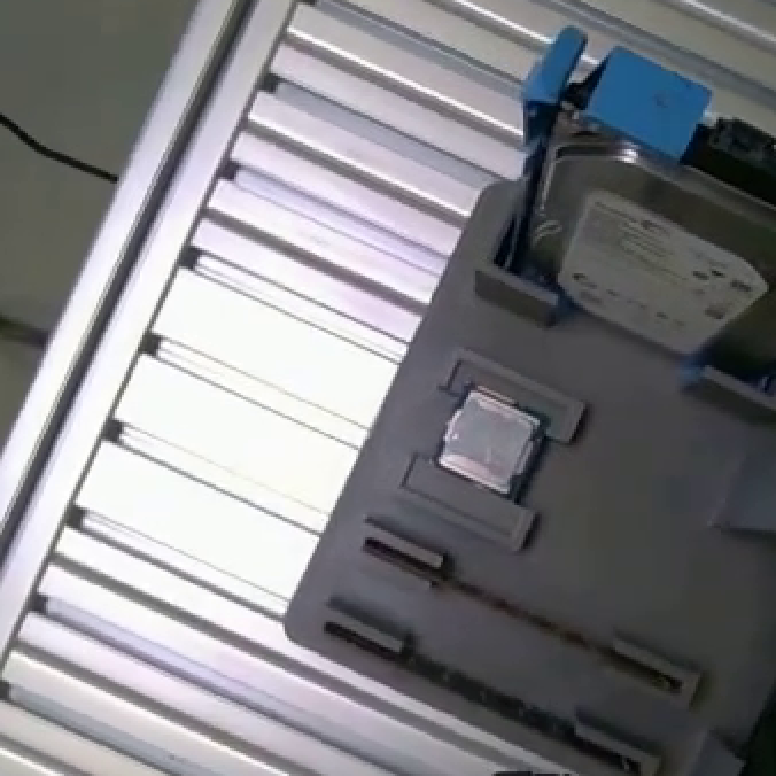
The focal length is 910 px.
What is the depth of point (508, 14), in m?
0.372
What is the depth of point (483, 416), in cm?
35.6
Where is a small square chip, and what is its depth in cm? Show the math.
Position in the image: (492, 437)
Endpoints: (451, 422), (531, 462)
Size in the image = sqrt((531 - 451)^2 + (462 - 422)^2) = 89 px
Physical size ≈ 3.5 cm
Depth = focal length * physical size / size in the image = 910 * 3.5 / 89 = 35.8 cm
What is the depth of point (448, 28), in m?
0.372
